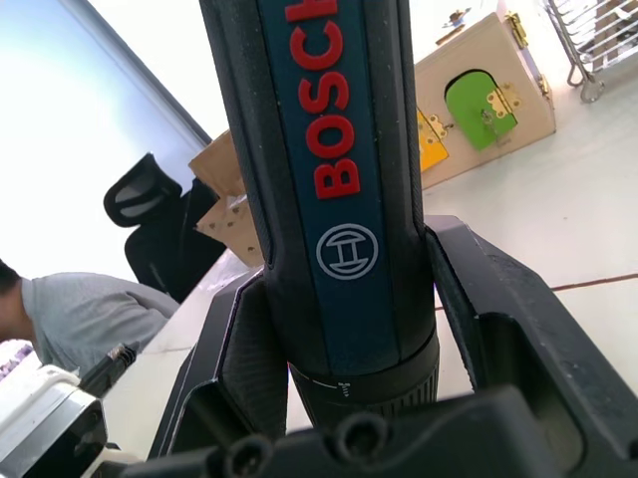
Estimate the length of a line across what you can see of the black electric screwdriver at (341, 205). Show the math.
Physical size: about 3.1 cm
Edges: (252, 213), (421, 199)
Apparent size = sqrt((421 - 252)^2 + (213 - 199)^2) = 170 px
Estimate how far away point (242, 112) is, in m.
0.063
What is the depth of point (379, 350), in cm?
7.9
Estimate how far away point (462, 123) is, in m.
0.375
